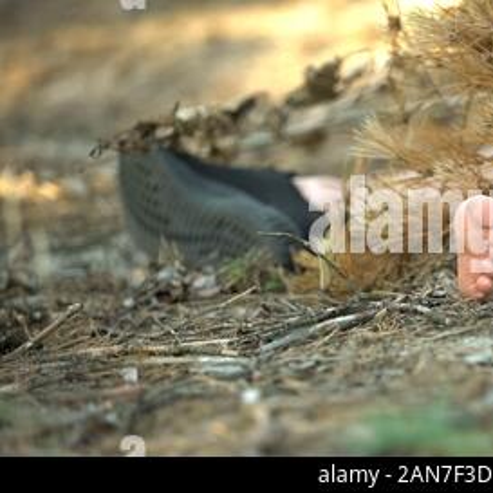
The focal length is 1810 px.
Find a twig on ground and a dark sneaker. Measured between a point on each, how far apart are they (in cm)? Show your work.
Twig on ground: at (316, 331), depth ~ 166.8 cm
Dark sneaker: at (201, 210), depth ~ 221.6 cm
Difference across the image ~ 20.8 cm
Depth difference = 221.6 - 166.8 = 54.8 cm
Distance = sqrt(difference across the image**2 + depth difference**2) = sqrt(20.8**2 + 54.8**2) = 58.6 cm
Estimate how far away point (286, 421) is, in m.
1.390
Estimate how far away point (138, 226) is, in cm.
242.1
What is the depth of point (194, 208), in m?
2.233
